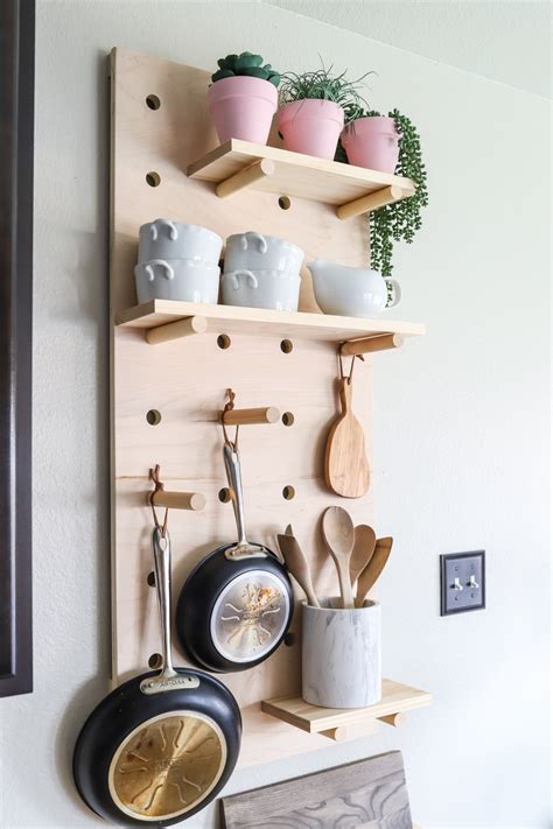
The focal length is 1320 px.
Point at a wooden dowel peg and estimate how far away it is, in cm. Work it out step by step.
Location: (371, 202)
Endpoints: (336, 215), (413, 190)
Apparent span = sqrt((413 - 336)^2 + (215 - 190)^2) = 81 px
Actual span: about 13.0 cm
Depth = focal length * actual span / apparent span = 1320 * 13.0 / 81 = 211.9 cm
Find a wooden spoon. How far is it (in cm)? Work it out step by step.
Location: (341, 548)
Endpoints: (335, 507), (349, 609)
Apparent span = sqrt((349 - 335)^2 + (609 - 507)^2) = 103 px
Actual span: about 16.5 cm
Depth = focal length * actual span / apparent span = 1320 * 16.5 / 103 = 211.5 cm
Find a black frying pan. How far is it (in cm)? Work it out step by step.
Location: (235, 596)
Endpoints: (228, 671), (235, 444)
Apparent span = sqrt((235 - 228)^2 + (671 - 444)^2) = 227 px
Actual span: about 34.6 cm
Depth = focal length * actual span / apparent span = 1320 * 34.6 / 227 = 201.2 cm
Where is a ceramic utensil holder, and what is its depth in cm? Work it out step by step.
Location: (341, 654)
Endpoints: (338, 598), (343, 707)
Apparent span = sqrt((343 - 338)^2 + (707 - 598)^2) = 109 px
Actual span: about 16.8 cm
Depth = focal length * actual span / apparent span = 1320 * 16.8 / 109 = 203.4 cm
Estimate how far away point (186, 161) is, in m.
2.06
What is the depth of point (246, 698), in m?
2.07
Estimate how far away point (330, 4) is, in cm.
218.8
